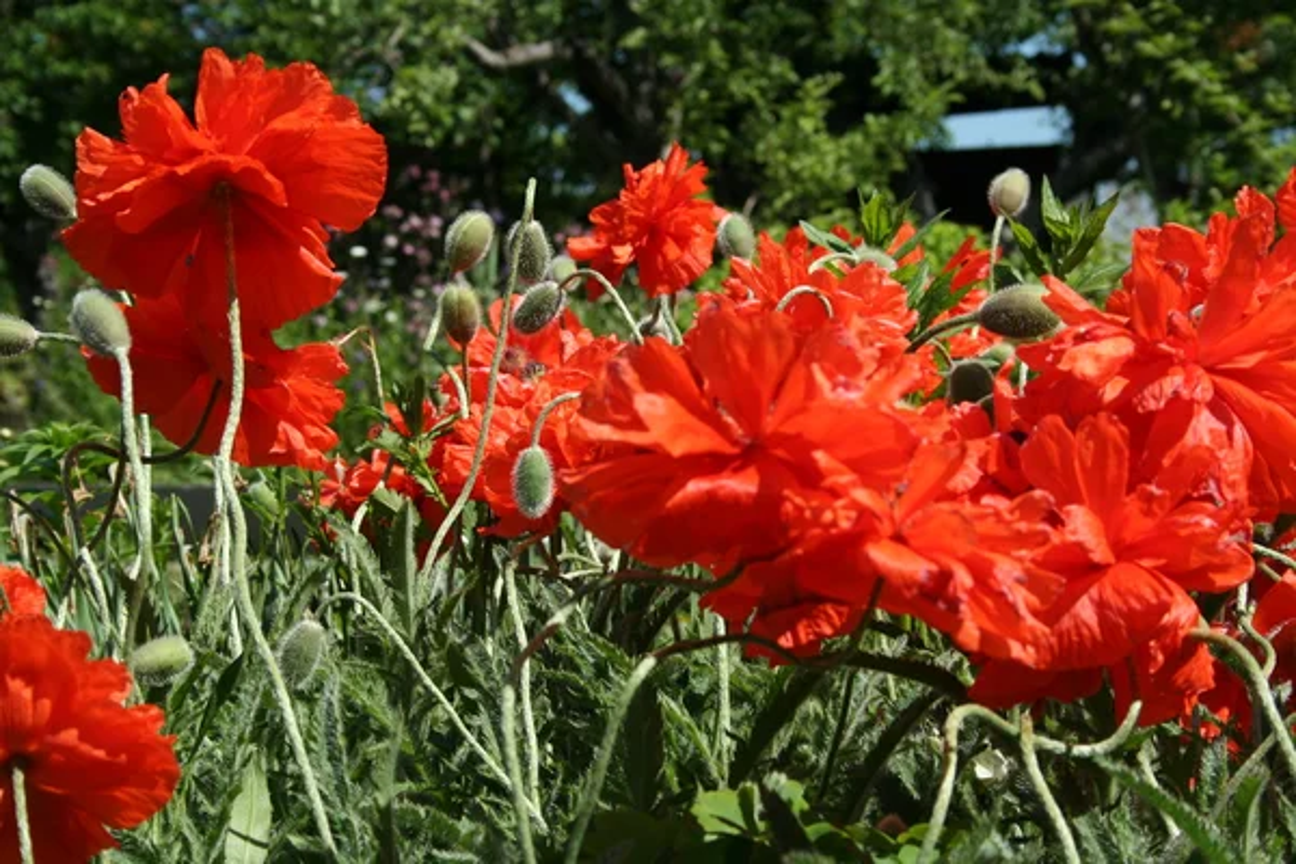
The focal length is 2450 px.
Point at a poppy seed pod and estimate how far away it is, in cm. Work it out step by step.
Location: (1018, 314)
Endpoints: (977, 309), (1061, 320)
Apparent span = √((1061 - 977)² + (320 - 309)²) = 85 px
Actual span ≈ 3.5 cm
Distance = focal length × actual span / apparent span = 2450 × 3.5 / 85 = 100.9 cm
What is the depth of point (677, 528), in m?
0.766
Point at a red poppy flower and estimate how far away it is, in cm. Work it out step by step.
Location: (733, 435)
Endpoints: (569, 495), (914, 366)
Apparent span = √((914 - 569)² + (495 - 366)²) = 368 px
Actual span ≈ 11.4 cm
Distance = focal length × actual span / apparent span = 2450 × 11.4 / 368 = 75.9 cm
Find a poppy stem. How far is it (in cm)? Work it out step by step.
Location: (240, 536)
Endpoints: (221, 186), (331, 854)
Apparent span = √((331 - 221)² + (854 - 186)²) = 677 px
Actual span ≈ 24.2 cm
Distance = focal length × actual span / apparent span = 2450 × 24.2 / 677 = 87.6 cm
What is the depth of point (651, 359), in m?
0.762
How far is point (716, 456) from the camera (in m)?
0.756
